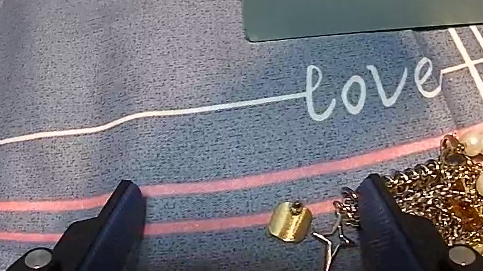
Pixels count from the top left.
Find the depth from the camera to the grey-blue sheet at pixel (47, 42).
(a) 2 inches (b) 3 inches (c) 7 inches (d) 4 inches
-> (c) 7 inches
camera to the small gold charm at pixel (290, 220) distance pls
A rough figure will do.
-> 5 inches.
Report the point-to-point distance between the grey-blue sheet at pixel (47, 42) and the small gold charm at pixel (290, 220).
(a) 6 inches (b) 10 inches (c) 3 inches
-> (a) 6 inches
